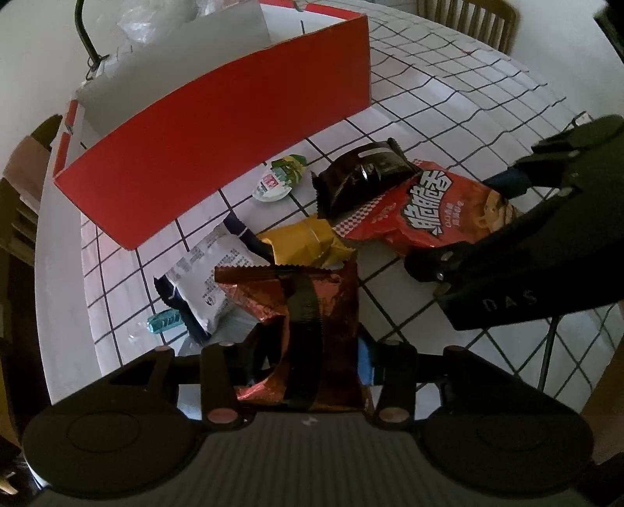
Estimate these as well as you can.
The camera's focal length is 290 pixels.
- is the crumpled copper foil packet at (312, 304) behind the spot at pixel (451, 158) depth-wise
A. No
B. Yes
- A
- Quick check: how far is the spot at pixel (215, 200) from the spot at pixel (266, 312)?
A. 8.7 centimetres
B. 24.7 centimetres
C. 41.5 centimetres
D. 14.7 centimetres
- D
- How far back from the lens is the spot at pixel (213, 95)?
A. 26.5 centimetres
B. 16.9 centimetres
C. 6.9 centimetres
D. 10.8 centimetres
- B
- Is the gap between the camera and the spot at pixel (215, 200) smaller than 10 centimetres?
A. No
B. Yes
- A
